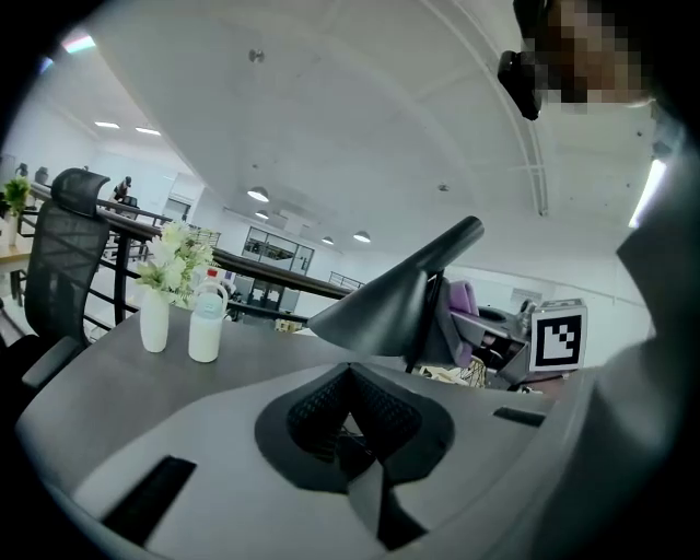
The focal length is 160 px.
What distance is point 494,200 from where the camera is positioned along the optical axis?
8.388ft

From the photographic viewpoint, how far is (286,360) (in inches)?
20.18

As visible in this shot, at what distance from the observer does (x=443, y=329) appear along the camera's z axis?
0.218m

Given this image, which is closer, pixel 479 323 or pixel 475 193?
pixel 479 323

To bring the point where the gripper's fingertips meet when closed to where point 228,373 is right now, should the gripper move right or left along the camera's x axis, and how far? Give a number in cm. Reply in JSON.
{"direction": "left", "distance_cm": 33.0}

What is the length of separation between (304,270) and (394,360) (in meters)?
6.075

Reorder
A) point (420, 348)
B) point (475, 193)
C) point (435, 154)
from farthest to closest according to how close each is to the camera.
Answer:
point (475, 193) → point (435, 154) → point (420, 348)

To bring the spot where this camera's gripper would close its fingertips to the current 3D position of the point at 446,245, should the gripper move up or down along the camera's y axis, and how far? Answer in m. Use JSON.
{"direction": "up", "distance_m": 0.103}

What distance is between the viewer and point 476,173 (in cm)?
222.3

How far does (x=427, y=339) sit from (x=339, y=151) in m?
3.751

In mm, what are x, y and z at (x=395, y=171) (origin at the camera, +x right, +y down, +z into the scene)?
(917, -2207, 2977)

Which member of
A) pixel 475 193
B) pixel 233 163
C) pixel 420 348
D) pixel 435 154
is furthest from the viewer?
pixel 233 163

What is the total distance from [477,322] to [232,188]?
21.238 ft

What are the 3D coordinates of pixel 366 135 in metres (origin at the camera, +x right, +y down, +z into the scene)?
(0.284, -2.514, 2.341)

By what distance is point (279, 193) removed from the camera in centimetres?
463.5

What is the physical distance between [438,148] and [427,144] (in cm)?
19.1

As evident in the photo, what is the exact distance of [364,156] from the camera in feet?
9.364

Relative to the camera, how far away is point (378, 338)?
173 millimetres

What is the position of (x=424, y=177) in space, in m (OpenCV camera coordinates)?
(1.491, -2.029, 2.851)

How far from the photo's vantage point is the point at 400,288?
19.9 cm

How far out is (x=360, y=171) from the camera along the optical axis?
3.280 m

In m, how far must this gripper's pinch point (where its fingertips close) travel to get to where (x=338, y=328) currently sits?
0.073

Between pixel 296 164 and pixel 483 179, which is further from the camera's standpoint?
pixel 296 164

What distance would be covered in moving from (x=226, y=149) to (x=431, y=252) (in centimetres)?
480.7

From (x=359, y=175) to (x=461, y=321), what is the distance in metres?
4.024

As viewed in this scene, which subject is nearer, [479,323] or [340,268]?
[479,323]

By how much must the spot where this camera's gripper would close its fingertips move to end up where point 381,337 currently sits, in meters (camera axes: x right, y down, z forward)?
(0.025, 0.012, 0.064)
